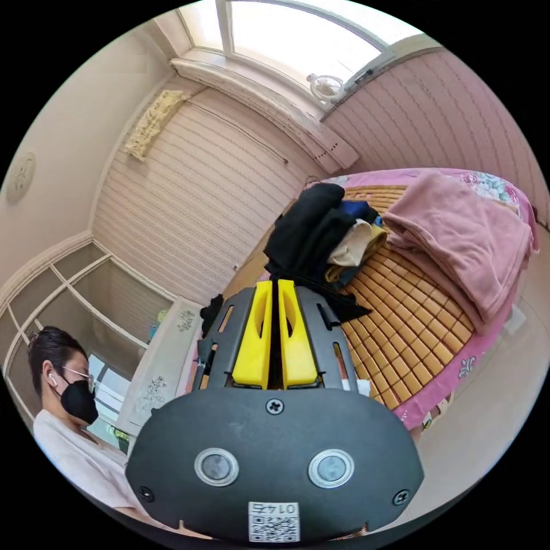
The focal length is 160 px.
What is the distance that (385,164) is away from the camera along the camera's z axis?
0.988 meters

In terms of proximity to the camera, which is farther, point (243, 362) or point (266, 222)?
point (266, 222)

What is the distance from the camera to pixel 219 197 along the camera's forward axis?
5.395ft

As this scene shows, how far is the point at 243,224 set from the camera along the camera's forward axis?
71.81 inches

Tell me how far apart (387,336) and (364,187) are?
2.206 ft

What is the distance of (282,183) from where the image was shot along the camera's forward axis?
65.14 inches

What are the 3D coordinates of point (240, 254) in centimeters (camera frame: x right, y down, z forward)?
(-46.0, -33.6, 198.6)

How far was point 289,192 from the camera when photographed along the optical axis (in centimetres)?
170.7

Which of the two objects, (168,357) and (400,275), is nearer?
(400,275)

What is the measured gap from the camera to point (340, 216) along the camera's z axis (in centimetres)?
35.5

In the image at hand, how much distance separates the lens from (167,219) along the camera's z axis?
64.76 inches

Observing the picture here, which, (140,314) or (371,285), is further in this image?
(140,314)

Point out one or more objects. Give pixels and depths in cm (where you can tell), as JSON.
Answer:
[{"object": "folded pink blanket", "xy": [459, 241]}, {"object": "bamboo mat", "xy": [400, 337], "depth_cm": 24.9}, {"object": "person", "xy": [63, 400]}]

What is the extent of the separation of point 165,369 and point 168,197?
192.7cm

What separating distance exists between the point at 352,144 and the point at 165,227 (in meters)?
2.261

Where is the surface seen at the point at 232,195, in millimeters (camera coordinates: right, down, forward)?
(-516, -980, 1657)

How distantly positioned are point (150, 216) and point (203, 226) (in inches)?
29.61

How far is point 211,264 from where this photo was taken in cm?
199.3
